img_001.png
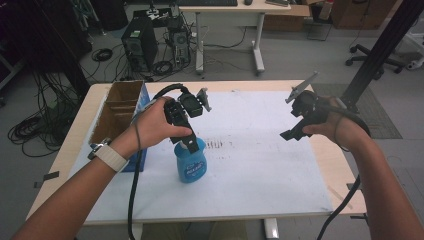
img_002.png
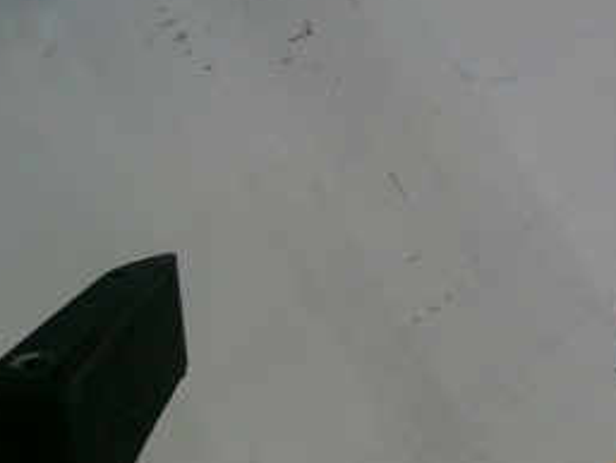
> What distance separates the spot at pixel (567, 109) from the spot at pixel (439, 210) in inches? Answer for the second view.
3.7in
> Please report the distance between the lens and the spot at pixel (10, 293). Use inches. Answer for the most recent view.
10.5in
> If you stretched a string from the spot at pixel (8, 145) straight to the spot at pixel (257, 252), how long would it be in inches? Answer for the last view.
5.4in
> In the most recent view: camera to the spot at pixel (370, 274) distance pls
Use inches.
10.4in
